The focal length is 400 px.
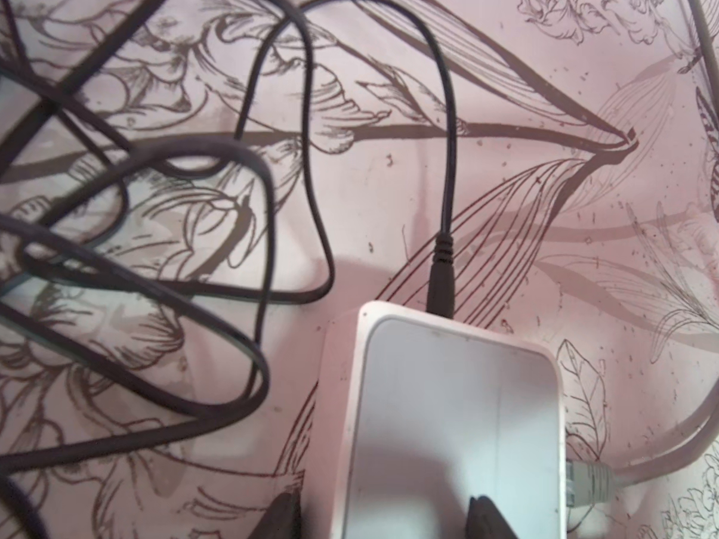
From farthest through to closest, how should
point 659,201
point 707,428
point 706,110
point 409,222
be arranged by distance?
point 706,110 → point 659,201 → point 707,428 → point 409,222

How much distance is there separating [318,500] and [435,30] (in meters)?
0.159

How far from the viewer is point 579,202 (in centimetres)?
17.6

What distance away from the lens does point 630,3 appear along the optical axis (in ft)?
0.803

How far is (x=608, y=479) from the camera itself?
13.9 centimetres

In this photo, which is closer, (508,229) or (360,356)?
(360,356)

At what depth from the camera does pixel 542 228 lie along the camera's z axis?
0.531ft

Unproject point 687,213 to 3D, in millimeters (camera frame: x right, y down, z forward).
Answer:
(185, -29, 218)

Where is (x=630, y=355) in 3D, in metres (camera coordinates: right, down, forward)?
(0.118, 0.035, 0.167)

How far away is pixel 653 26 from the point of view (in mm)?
252

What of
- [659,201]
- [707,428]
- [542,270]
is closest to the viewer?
[542,270]

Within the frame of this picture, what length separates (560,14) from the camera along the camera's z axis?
20.6cm

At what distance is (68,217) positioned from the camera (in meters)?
0.094

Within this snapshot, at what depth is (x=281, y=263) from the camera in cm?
11.2

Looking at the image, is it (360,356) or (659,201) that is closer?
(360,356)

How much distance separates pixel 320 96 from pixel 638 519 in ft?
0.614

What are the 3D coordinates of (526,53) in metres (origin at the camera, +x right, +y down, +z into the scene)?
(0.077, -0.092, 0.185)

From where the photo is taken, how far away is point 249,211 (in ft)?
0.367

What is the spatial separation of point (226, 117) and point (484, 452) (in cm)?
10.8

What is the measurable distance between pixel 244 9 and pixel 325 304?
0.282 ft

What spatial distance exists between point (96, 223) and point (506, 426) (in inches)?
4.30

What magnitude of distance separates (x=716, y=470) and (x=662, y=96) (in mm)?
195
